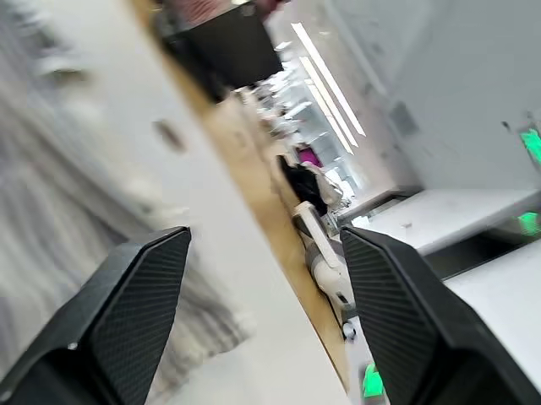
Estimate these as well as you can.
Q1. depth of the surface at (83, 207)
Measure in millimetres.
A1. 154 millimetres.

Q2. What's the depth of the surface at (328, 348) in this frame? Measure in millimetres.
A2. 470 millimetres.

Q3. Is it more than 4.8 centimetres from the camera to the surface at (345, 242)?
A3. Yes.

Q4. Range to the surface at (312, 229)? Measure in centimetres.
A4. 63.1 centimetres.

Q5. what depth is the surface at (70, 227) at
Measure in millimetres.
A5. 142 millimetres.

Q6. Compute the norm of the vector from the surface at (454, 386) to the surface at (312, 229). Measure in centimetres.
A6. 58.3 centimetres.

